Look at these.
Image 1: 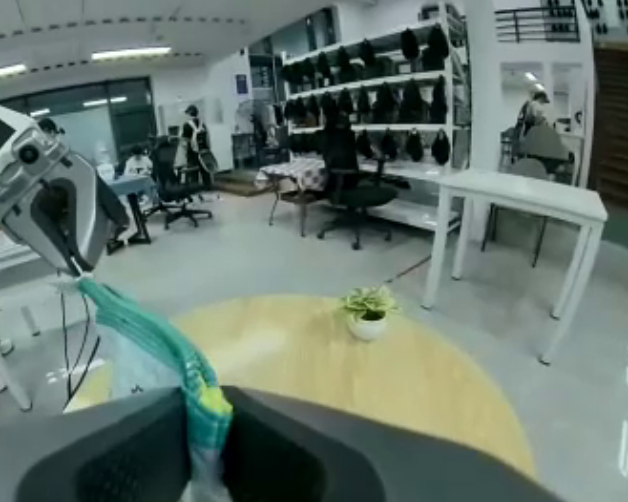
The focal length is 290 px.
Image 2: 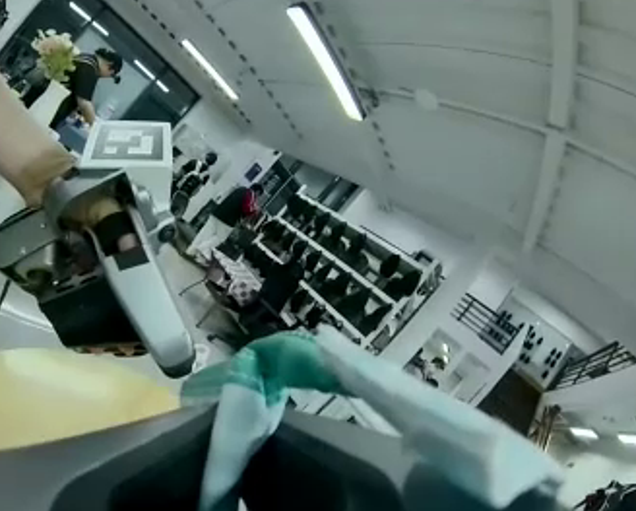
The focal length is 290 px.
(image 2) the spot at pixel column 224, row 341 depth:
287 centimetres
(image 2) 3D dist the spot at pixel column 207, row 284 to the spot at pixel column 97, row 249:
308 centimetres
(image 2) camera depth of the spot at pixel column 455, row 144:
274 centimetres
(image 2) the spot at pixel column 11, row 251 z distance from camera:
12 centimetres
